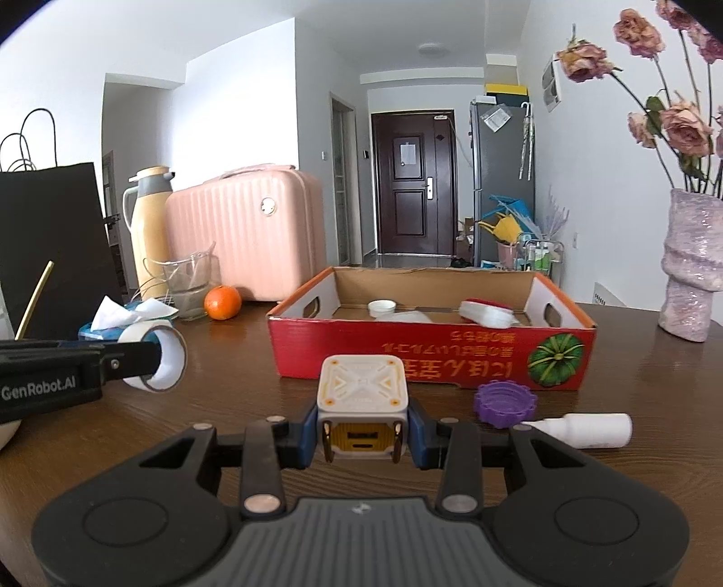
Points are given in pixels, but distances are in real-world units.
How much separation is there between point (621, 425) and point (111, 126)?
17.097 ft

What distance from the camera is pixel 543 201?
2.229 metres

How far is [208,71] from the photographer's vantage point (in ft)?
7.778

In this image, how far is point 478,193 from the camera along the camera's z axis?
2681 millimetres

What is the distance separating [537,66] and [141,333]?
2.927 m

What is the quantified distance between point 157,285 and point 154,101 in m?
3.716

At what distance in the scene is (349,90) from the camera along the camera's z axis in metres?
3.414

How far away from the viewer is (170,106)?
8.592 feet

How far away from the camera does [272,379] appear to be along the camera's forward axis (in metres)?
0.354

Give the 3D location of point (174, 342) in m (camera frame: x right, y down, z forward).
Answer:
(-0.119, 0.010, 0.189)

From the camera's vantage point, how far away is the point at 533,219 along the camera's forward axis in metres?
2.553

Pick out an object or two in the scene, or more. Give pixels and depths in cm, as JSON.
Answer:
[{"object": "red cardboard box", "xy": [429, 357], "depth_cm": 30.7}, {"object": "cream cube gadget", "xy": [363, 407], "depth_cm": 12.6}, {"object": "purple cap", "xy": [505, 403], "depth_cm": 25.6}, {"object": "white bottle", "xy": [588, 430], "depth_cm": 20.6}]

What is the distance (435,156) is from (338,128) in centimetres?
144.8

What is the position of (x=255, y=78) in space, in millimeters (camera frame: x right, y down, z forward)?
(-972, -2239, 2312)

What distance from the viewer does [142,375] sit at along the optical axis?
163mm

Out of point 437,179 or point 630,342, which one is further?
point 437,179

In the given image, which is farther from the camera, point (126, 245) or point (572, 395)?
point (126, 245)

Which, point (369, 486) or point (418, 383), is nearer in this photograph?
point (369, 486)
